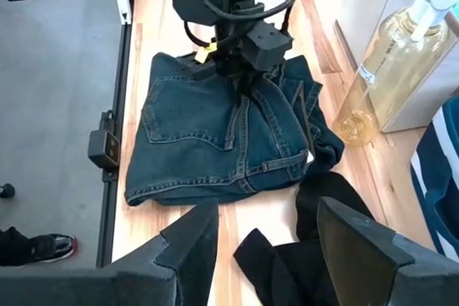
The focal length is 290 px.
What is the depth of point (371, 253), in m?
0.067
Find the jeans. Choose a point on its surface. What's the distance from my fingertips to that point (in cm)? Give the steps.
Where the fingertips would meet: at (265, 210), depth ~ 10.9 cm
Jeans: at (229, 145), depth ~ 42.3 cm
Ahead = object depth - fingertip depth = 42.3 - 10.9 = 31.4 cm
Right of the fingertips ~ -2.2 cm
Down from the fingertips ~ -4.2 cm
Total distance = sqrt(ahead**2 + right**2 + down**2) = sqrt(31.4**2 + (-2.2)**2 + (-4.2)**2) = 31.8 cm
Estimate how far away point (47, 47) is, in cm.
181.3
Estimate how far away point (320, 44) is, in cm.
58.8
